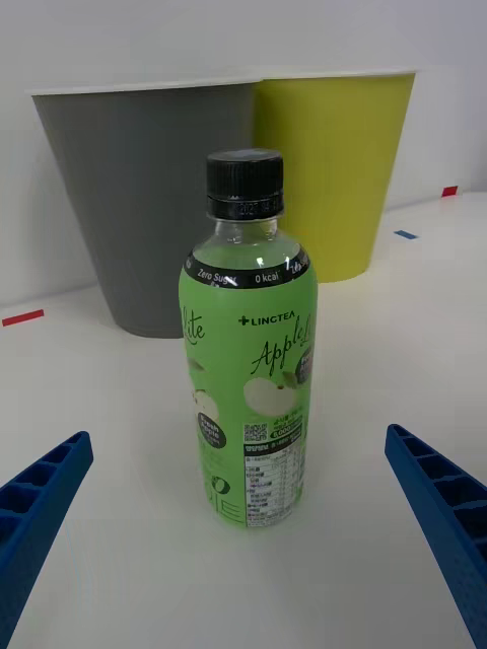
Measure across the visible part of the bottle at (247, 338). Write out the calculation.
True size: about 5.8 cm
Opposite edges: (185, 338), (312, 338)
Size in pixels = 312 - 185 = 127 px
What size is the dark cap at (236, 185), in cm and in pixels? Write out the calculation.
True size: about 2.9 cm
Opposite edges: (207, 185), (282, 185)
Size in pixels = 282 - 207 = 75 px
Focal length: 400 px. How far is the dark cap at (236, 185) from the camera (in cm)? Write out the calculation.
Depth = focal length * true size / size in pixels = 400 * 2.9 / 75 = 15.5 cm
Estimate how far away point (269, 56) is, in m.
0.507
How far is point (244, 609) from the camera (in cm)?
20.2
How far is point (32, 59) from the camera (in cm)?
39.0
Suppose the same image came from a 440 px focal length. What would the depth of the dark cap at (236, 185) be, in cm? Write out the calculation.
Depth = focal length * true size / size in pixels = 440 * 2.9 / 75 = 17.0 cm
